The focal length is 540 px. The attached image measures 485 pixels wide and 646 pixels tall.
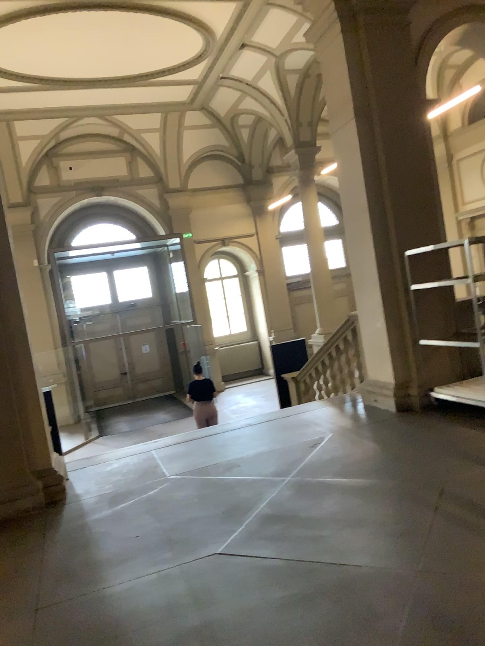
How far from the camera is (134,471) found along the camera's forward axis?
4.97 m

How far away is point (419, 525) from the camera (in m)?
3.10

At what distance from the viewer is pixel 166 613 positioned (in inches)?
104

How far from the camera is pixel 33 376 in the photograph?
4723 millimetres

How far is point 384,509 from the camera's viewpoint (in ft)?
11.0

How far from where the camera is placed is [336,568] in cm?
279

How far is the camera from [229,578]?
9.36 feet

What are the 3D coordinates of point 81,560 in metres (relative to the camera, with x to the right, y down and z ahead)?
(-1.01, 1.49, 3.35)

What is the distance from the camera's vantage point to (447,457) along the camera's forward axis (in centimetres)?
406

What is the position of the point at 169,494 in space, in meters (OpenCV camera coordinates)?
(-0.58, 1.37, 4.24)

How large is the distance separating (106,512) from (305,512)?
1566 millimetres

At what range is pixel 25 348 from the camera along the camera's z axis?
15.2 ft

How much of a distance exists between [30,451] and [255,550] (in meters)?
2.33

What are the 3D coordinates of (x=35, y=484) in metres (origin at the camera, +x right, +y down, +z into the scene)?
(-1.71, 1.35, 4.43)
